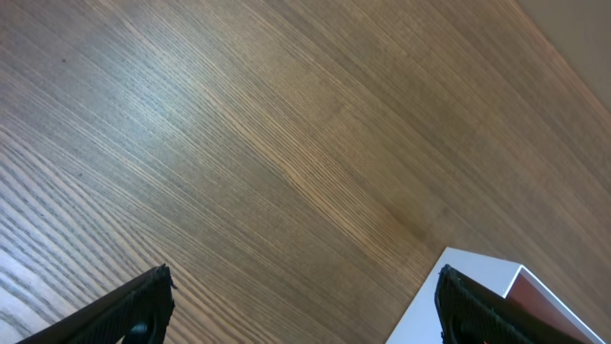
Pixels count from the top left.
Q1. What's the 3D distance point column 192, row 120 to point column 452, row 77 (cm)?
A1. Approximately 30.1 cm.

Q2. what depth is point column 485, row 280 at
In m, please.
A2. Close to 0.280 m.

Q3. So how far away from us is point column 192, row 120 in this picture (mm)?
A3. Its depth is about 286 mm.

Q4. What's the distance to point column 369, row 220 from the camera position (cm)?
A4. Its depth is about 32.6 cm.

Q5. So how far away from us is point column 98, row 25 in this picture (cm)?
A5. Somewhere near 27.1 cm.

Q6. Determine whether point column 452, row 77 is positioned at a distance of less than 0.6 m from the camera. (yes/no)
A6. Yes

